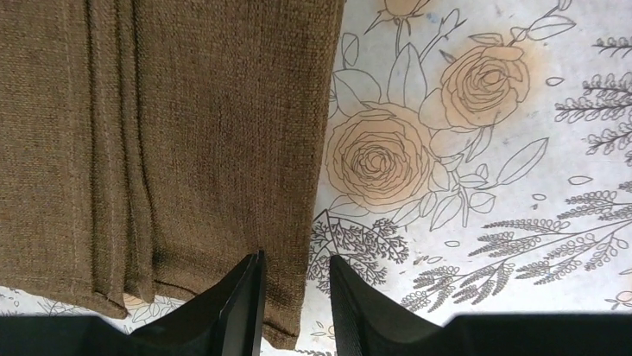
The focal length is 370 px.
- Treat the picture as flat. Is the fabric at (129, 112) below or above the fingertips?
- above
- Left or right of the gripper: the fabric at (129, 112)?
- left
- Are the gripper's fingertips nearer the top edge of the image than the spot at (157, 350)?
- yes
